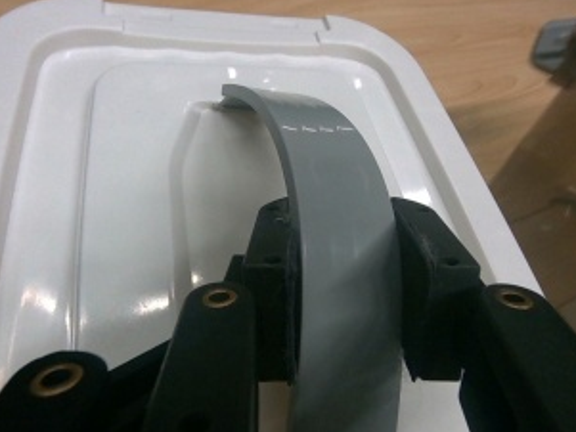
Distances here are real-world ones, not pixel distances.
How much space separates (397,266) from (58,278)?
8.4 centimetres

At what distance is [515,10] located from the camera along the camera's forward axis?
439 millimetres

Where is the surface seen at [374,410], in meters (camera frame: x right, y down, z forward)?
(0.017, 0.037, 0.078)

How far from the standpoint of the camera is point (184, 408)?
0.048 meters

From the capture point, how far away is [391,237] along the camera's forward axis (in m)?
0.086

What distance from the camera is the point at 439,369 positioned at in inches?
2.99

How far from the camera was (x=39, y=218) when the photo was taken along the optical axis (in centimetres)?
11.8

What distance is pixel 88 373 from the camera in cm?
5.7

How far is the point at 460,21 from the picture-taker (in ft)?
1.319

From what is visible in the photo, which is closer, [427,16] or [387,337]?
[387,337]

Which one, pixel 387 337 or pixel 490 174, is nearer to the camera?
pixel 387 337

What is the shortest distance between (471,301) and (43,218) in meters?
0.112

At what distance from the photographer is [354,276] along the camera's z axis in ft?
0.259

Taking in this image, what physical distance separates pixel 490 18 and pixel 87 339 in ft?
1.543

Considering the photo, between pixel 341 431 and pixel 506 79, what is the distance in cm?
37.8

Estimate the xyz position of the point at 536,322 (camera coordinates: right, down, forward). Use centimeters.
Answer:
(3.9, 1.7, 6.3)

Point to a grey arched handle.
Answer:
(333,228)

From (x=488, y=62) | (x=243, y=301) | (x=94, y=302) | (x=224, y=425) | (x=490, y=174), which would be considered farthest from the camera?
(x=488, y=62)
